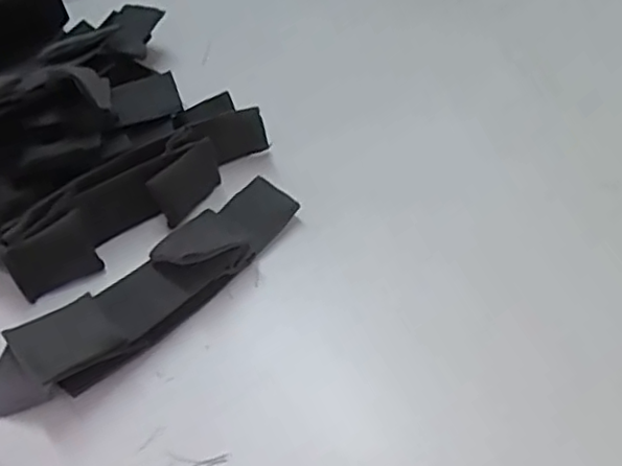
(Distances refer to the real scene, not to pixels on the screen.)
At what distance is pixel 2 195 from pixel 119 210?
0.07 metres

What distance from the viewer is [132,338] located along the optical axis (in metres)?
0.40

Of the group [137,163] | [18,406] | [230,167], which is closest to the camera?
[18,406]

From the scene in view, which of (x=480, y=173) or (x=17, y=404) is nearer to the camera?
(x=17, y=404)

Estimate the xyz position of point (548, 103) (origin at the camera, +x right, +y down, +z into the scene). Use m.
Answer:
(0.190, -0.103, 0.534)

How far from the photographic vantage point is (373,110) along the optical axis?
0.53 metres

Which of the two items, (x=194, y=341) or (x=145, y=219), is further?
(x=145, y=219)

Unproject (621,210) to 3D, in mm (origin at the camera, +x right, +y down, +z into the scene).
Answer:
(240, -17, 514)

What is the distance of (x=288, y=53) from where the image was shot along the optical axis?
1.809 ft

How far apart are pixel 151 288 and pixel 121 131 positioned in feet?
0.41

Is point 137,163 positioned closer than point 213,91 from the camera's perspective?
Yes

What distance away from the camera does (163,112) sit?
492 mm

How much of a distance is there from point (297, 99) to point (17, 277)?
24.3cm

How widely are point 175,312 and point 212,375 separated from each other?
44 mm

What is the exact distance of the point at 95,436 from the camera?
38.8cm

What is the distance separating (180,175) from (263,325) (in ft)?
0.38

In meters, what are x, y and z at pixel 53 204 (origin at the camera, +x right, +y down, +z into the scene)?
(-0.158, -0.018, 0.424)

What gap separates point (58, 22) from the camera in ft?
1.85

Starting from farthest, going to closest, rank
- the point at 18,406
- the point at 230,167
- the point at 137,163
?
the point at 230,167 > the point at 137,163 > the point at 18,406

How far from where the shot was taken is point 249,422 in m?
0.38

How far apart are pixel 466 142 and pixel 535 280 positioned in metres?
0.12

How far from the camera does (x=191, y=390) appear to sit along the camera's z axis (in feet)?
1.31

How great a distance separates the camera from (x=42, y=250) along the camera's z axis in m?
0.42
